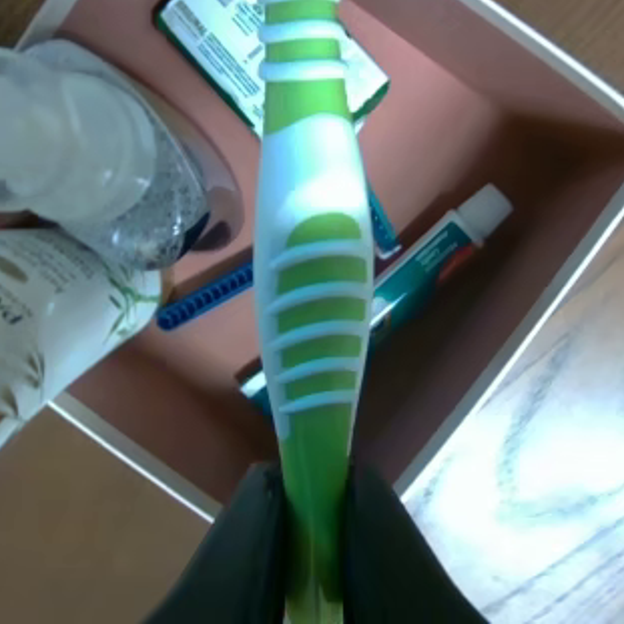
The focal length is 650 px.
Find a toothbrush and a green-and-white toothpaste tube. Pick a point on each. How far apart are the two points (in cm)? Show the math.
Toothbrush: at (316, 251), depth ≈ 7.3 cm
Green-and-white toothpaste tube: at (408, 283), depth ≈ 27.7 cm
Offset across the image ≈ 4.5 cm
Depth offset = 27.7 − 7.3 = 20.4 cm
Total distance = √(offset across the image² + depth offset²) = √(4.5² + 20.4²) = 20.9 cm
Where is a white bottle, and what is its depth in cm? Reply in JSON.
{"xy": [25, 131], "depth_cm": 14.6}
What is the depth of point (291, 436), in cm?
7.8
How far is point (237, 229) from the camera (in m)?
0.292
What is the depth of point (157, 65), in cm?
29.4
